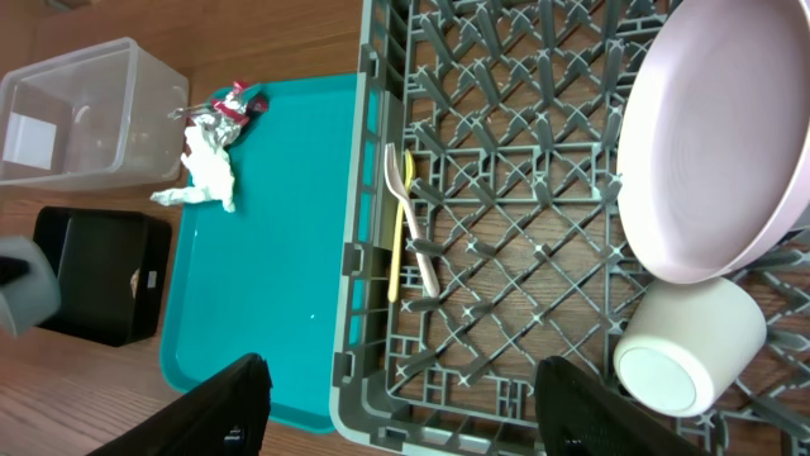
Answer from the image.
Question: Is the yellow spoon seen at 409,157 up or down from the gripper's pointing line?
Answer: down

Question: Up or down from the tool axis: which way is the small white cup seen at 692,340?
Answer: down

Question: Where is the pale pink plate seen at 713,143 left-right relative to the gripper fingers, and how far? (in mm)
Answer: right 213

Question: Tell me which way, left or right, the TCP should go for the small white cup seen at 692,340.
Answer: right

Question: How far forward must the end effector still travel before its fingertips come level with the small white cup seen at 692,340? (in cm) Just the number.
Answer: 12.5

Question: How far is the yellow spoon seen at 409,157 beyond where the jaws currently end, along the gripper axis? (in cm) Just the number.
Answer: 35.3

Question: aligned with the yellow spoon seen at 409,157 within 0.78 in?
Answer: Nope

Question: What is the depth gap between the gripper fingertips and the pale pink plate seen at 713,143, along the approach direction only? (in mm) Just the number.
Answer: 208

